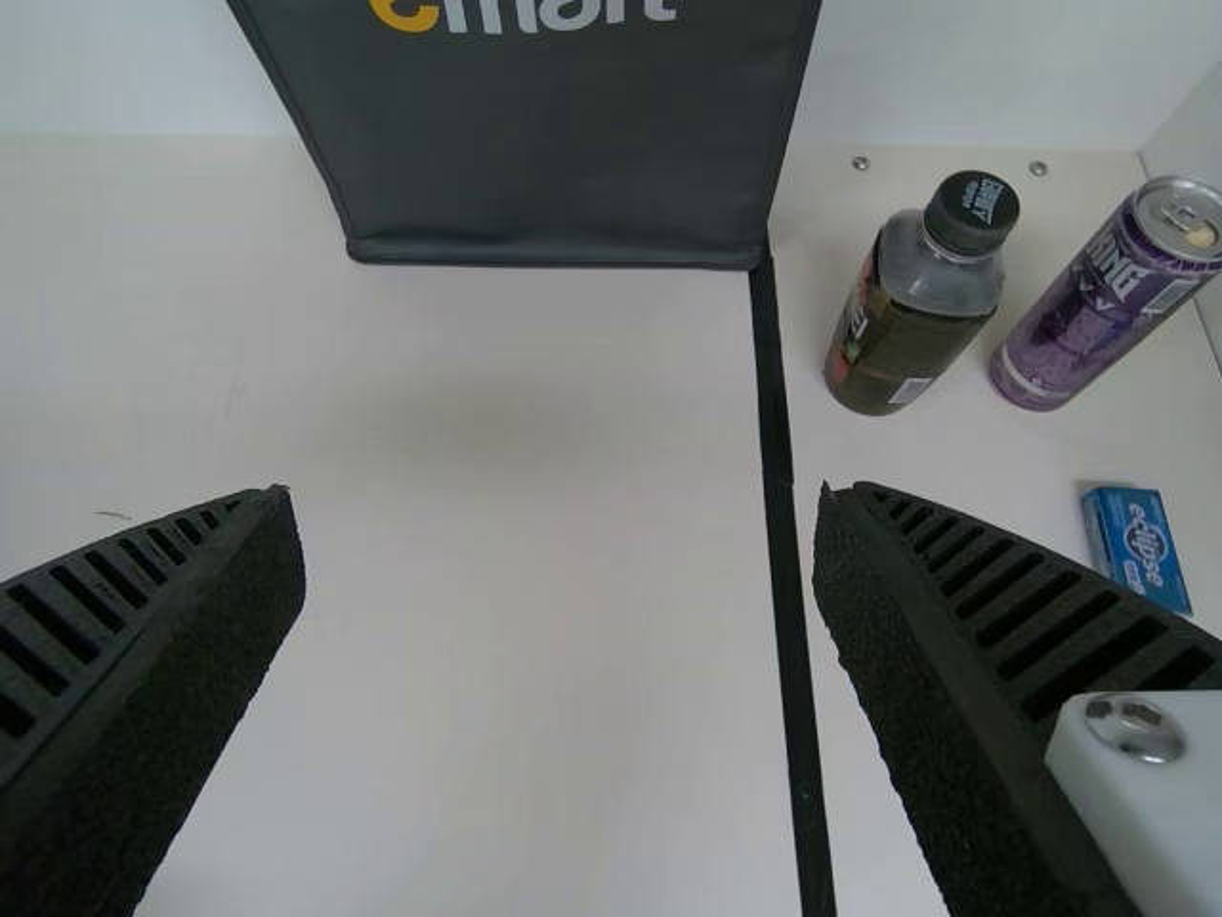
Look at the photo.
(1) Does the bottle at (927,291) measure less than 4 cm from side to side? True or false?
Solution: False
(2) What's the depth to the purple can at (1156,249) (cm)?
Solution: Roughly 36.6 cm from the viewpoint.
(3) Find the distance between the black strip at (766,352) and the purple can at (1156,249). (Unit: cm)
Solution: ~22.1 cm
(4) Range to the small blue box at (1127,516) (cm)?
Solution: About 44.5 cm.
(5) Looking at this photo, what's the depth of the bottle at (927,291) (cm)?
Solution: 38.4 cm or so.
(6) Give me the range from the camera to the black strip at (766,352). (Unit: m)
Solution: 0.512 m from the camera.
